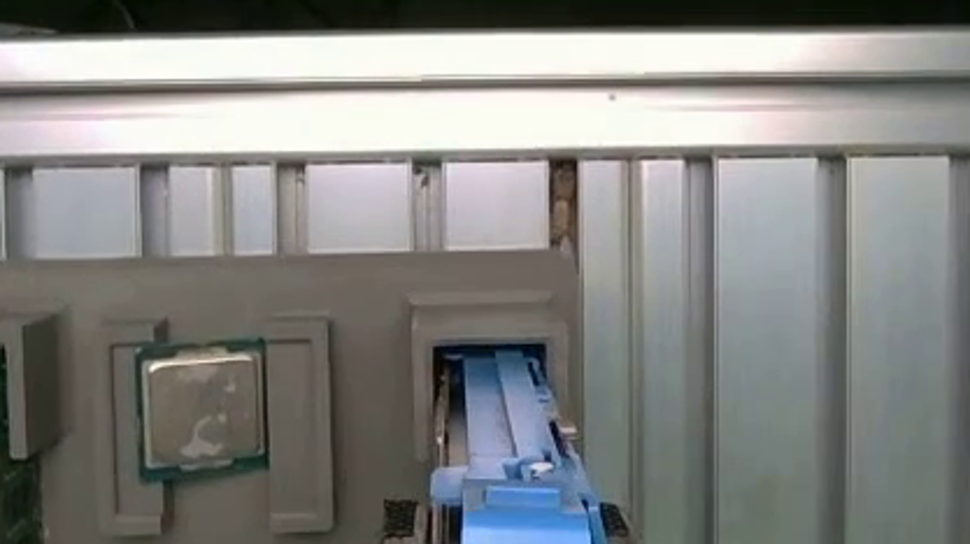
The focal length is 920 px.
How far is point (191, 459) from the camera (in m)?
0.254
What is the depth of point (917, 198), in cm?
27.5
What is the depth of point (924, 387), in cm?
27.6
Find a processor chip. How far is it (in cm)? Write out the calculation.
Location: (203, 414)
Opposite edges: (199, 348), (203, 474)
Span in pixels = √((203 - 199)² + (474 - 348)²) = 126 px
Actual span ≈ 3.5 cm
Depth = focal length × actual span / span in pixels = 920 × 3.5 / 126 = 25.6 cm
